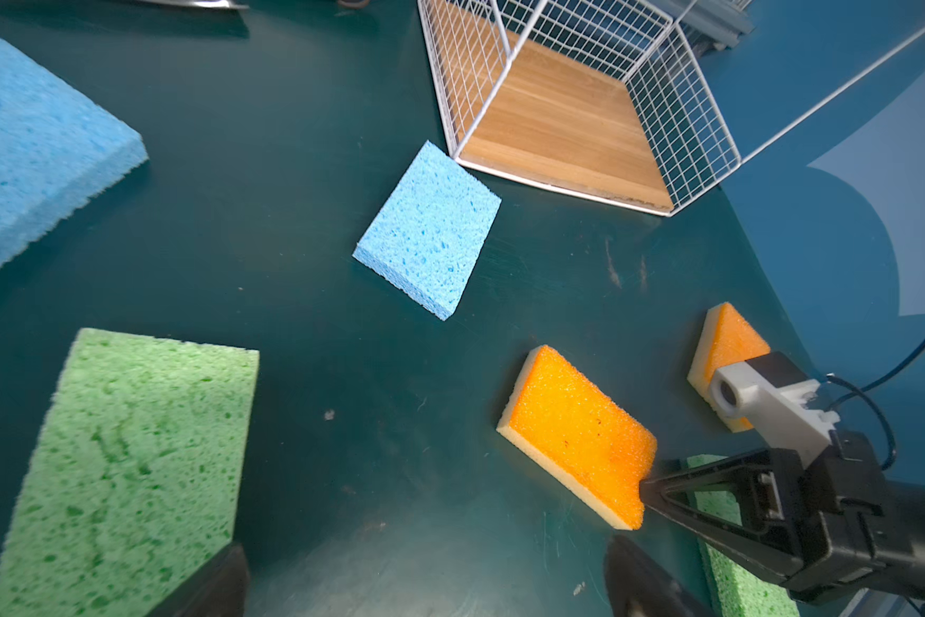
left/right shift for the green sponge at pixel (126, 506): 11.2 cm left
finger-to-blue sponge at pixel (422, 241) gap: 18.5 cm
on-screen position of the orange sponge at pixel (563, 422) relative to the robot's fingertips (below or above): Above
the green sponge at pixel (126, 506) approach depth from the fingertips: 3.5 cm
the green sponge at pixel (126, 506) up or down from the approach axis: Down
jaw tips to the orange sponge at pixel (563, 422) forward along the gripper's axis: 13.0 cm
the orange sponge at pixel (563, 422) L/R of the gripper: Right
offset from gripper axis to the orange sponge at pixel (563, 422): 9.5 cm right, then 6.3 cm down
